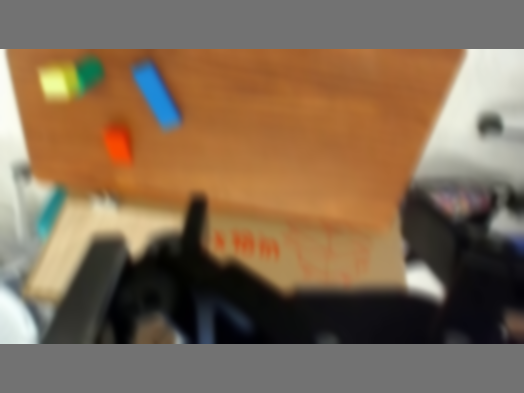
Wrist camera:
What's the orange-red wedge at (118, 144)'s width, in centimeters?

3.8 centimeters

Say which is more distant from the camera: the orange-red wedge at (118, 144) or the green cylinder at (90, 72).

the orange-red wedge

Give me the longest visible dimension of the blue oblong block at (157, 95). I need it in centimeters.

9.0 centimeters

